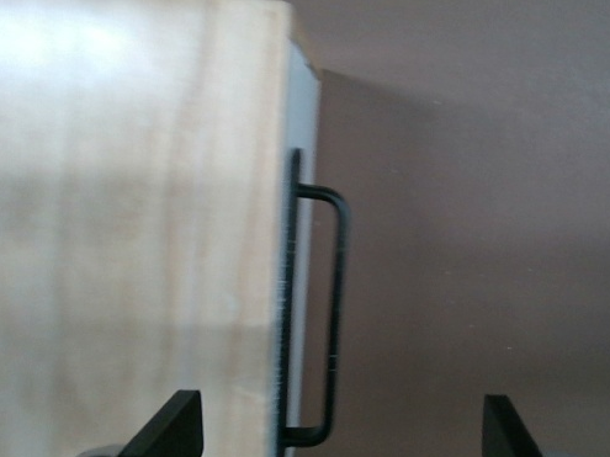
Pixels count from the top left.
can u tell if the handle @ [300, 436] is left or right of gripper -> The handle @ [300, 436]? left.
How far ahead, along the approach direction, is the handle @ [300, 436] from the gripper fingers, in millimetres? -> 138 mm ahead.
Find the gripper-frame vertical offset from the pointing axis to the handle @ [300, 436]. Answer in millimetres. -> You'd move 77 mm down.
